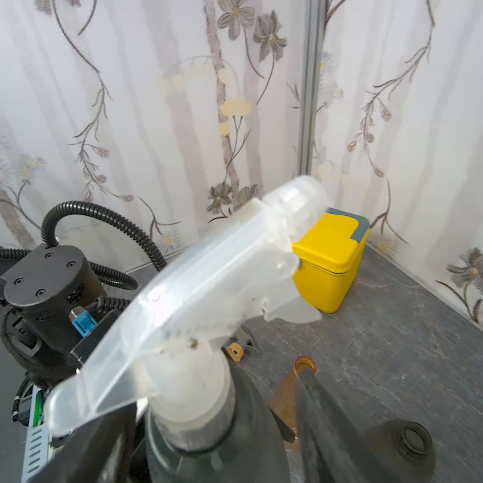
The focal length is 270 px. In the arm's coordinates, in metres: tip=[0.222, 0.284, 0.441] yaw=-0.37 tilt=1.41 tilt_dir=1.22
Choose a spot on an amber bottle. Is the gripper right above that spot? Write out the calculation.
Amber bottle: pixel (286, 388)
Going straight down, the gripper lands: below the picture
Offset right in the picture ≈ 0.024 m
Offset up in the picture ≈ -0.005 m, ignoring height (the point only appears above the landing spot because of the viewpoint)
Picture right, in the arm's axes = (cos(yaw), sin(yaw)) = (cos(-0.37), sin(-0.37)) = (0.932, -0.362)
Picture up, in the arm's axes = (-sin(yaw), cos(yaw)) = (0.362, 0.932)
Move = offset right * picture right + offset up * picture up = 0.024 * (0.932, -0.362) + (-0.005) * (0.362, 0.932) = (0.021, -0.013) m
Target = tip + move = (0.222, 0.284) + (0.021, -0.013) = (0.243, 0.271) m
Length of the move = sqrt(0.021^2 + (-0.013)^2) = 0.025 m
Lined up (within 0.02 m)? 0.025 >= 0.02, so no
